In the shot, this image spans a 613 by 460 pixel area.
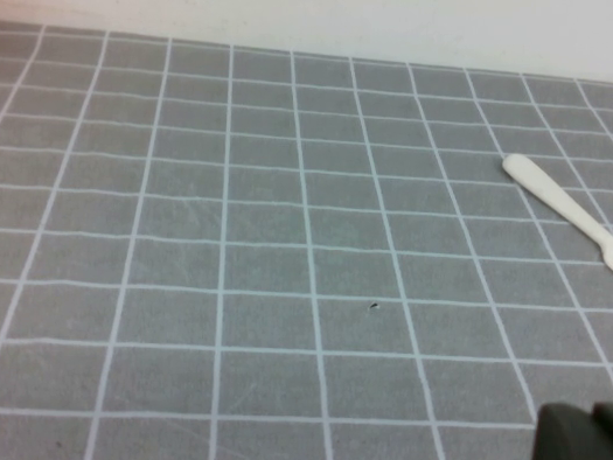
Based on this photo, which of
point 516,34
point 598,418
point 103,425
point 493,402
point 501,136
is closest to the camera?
point 598,418

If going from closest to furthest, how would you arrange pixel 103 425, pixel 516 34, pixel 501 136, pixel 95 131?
1. pixel 103 425
2. pixel 95 131
3. pixel 501 136
4. pixel 516 34

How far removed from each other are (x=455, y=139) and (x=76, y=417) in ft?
1.102

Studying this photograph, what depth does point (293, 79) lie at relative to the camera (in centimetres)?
55.6

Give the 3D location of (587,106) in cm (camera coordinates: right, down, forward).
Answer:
(22.8, -10.0, 58.6)

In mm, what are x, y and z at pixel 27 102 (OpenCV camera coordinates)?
(-185, -84, 477)

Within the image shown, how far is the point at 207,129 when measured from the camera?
485 millimetres

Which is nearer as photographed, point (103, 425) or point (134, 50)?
point (103, 425)

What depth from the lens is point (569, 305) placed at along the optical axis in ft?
1.311

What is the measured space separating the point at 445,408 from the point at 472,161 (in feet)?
0.722

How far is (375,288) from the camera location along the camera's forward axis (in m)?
0.387

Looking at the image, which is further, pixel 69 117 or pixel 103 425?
pixel 69 117

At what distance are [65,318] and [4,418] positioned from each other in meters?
0.060

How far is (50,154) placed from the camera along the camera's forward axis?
43.7cm

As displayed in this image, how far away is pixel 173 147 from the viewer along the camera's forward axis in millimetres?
463

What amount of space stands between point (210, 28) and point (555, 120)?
0.281 m

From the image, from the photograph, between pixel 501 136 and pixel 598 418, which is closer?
pixel 598 418

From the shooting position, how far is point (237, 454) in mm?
296

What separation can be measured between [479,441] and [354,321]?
0.086m

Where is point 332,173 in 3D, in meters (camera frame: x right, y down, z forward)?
(0.017, -0.037, 0.467)

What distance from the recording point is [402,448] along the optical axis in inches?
12.22

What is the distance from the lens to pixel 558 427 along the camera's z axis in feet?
0.342

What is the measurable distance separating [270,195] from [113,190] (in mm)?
93
